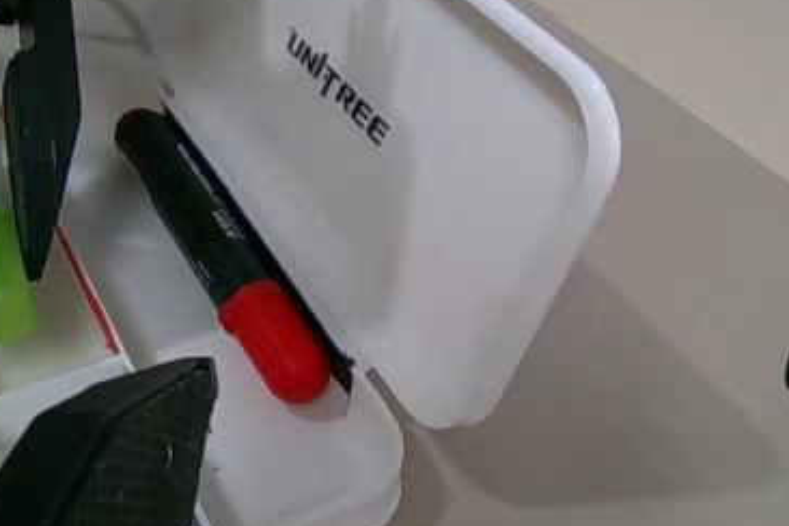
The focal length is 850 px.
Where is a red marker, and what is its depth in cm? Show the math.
Location: (261, 317)
Opposite edges: (195, 272), (248, 239)
Size in pixels = √((248 − 195)² + (272 − 239)²) = 62 px
True size ≈ 1.6 cm
Distance from the camera = focal length × true size / size in pixels = 850 × 1.6 / 62 = 21.9 cm
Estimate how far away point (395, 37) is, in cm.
18.1
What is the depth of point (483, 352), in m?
0.171
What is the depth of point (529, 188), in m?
0.154
